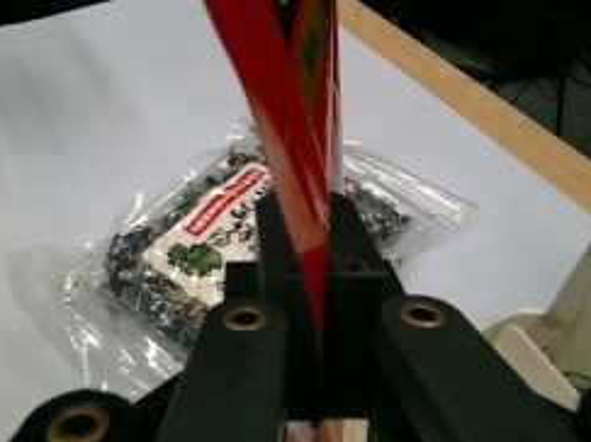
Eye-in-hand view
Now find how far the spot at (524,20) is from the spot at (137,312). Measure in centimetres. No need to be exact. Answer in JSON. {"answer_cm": 158}
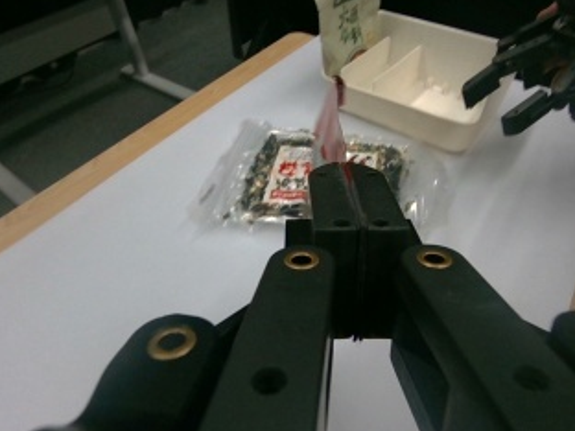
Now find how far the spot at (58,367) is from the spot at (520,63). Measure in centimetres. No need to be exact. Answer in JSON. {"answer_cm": 48}
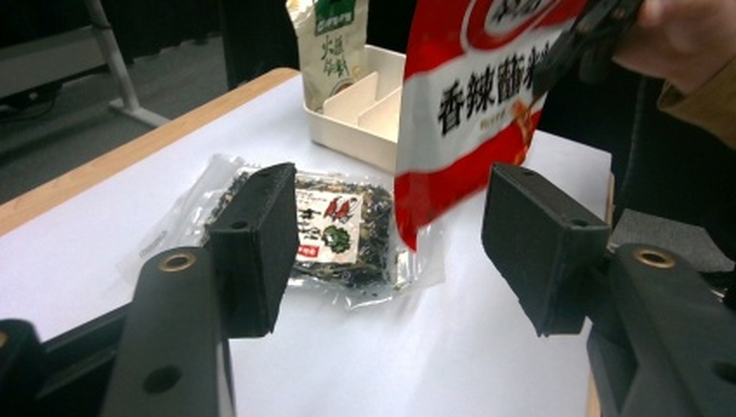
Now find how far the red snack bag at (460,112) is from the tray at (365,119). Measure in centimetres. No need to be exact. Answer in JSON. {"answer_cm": 25}
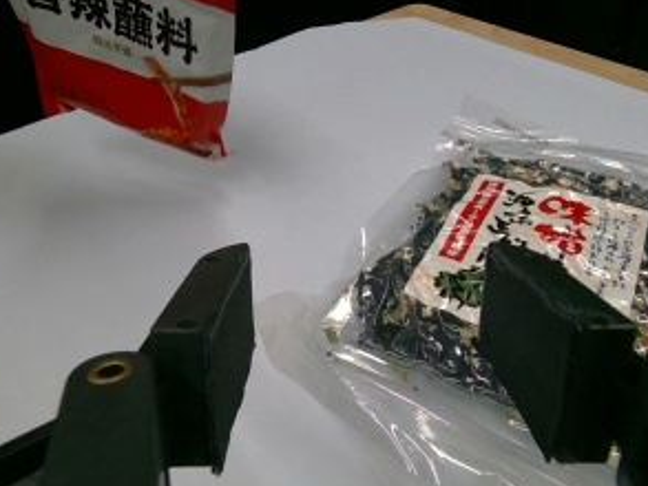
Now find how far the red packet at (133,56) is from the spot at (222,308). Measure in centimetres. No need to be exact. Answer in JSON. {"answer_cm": 27}
